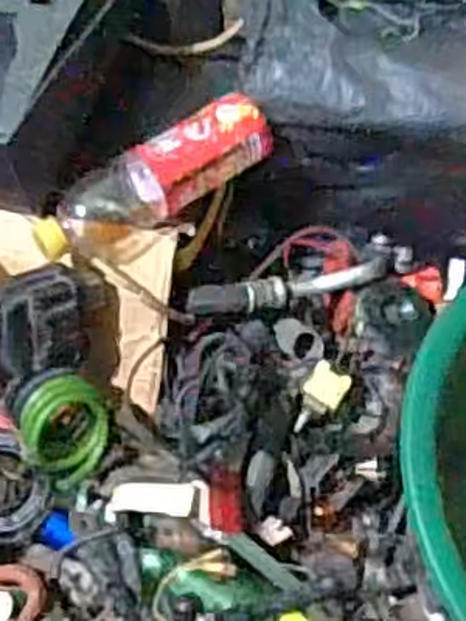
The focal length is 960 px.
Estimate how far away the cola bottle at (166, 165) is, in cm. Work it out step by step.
Opposite edges: (41, 251), (267, 121)
Actual size ~ 19.5 cm
Size in pixels = sqrt((267 - 41)**2 + (251 - 121)**2) = 261 px
Depth = focal length * actual size / size in pixels = 960 * 19.5 / 261 = 71.7 cm
